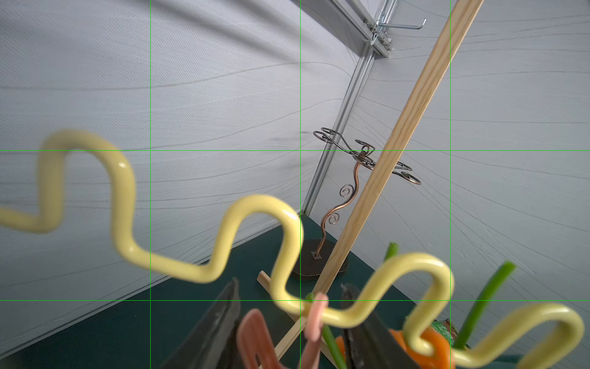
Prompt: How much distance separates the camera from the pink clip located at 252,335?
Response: 79 millimeters.

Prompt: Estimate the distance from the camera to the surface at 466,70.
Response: 492 millimeters.

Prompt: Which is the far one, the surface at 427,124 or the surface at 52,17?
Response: The surface at 427,124.

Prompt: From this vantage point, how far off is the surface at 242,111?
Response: 397 millimeters.

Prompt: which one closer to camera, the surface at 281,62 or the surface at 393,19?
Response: The surface at 281,62.

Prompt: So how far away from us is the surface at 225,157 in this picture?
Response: 420 millimeters.

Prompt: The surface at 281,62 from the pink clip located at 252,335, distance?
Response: 424 millimeters.

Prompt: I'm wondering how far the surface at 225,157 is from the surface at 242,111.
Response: 92 millimeters.

